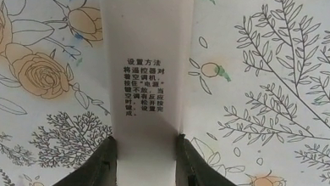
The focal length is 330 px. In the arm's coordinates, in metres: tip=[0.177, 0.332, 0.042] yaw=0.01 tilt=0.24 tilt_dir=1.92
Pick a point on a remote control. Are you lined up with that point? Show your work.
Remote control: at (148, 48)
Where the gripper would land: (147, 146)
Error right in the picture ~ 0.000 m
Error up in the picture ~ 0.050 m
Picture right, in the arm's axes = (cos(yaw), sin(yaw)) = (cos(0.01), sin(0.01)) = (1.000, 0.010)
Picture up, in the arm's axes = (-sin(yaw), cos(yaw)) = (-0.010, 1.000)
Move = error right * picture right + error up * picture up = 0.000 * (1.000, 0.010) + 0.050 * (-0.010, 1.000) = (-0.001, 0.050) m
Target = tip + move = (0.177, 0.332) + (-0.001, 0.050) = (0.176, 0.382) m
Distance to move = sqrt((-0.001)**2 + 0.050**2) = 0.050 m
Lined up (within 0.02 m)? 0.050 >= 0.02, so no
